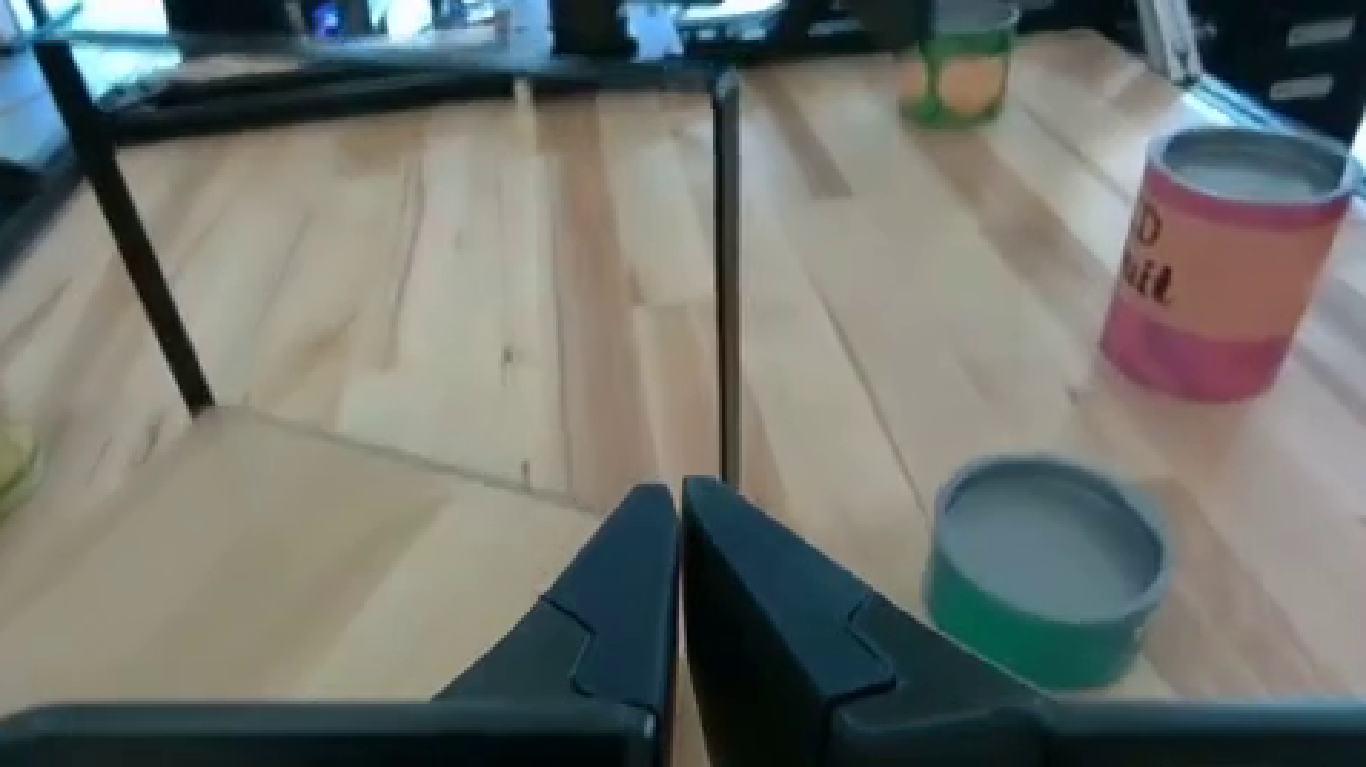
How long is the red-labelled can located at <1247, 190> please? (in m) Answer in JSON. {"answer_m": 0.102}
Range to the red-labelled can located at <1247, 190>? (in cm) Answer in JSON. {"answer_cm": 32.9}
